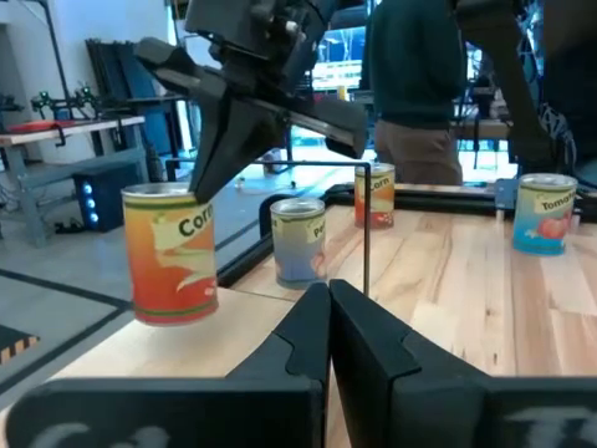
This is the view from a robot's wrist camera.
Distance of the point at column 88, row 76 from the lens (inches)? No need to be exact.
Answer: Roughly 169 in.
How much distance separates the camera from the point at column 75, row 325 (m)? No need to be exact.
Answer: Approximately 1.87 m.
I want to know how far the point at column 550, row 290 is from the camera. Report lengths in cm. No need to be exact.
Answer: Maybe 47 cm.
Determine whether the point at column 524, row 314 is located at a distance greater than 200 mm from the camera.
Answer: Yes.
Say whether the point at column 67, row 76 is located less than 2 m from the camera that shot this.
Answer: No.
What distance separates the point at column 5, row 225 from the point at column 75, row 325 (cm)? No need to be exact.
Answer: Roughly 220 cm in a straight line.
